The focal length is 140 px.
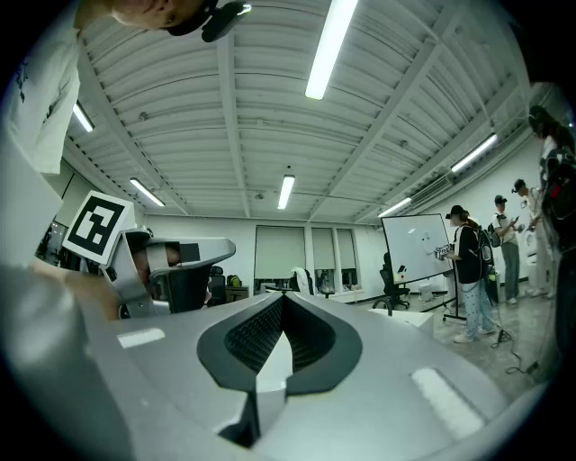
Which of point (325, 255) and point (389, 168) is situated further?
point (325, 255)

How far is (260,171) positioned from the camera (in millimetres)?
2431

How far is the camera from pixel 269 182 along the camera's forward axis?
2.747 m

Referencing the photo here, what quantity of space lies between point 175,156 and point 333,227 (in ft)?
15.161

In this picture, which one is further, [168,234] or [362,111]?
[168,234]

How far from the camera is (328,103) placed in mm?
1276

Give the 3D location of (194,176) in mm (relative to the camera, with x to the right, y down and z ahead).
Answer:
(-1875, -993, 2401)

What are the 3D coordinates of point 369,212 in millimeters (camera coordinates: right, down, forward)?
(2459, -366, 3650)

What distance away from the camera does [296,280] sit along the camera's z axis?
2163mm

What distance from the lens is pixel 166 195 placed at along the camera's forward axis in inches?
112.73

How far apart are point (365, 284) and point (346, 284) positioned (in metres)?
0.648

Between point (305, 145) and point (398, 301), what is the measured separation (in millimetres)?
4035

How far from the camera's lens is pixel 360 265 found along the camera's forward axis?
160.81 inches

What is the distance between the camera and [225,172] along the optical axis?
2.388m

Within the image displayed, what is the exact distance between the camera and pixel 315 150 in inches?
78.43

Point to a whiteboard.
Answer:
(416, 246)

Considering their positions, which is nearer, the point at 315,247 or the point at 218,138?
the point at 218,138

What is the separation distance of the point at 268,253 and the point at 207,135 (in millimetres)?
3227
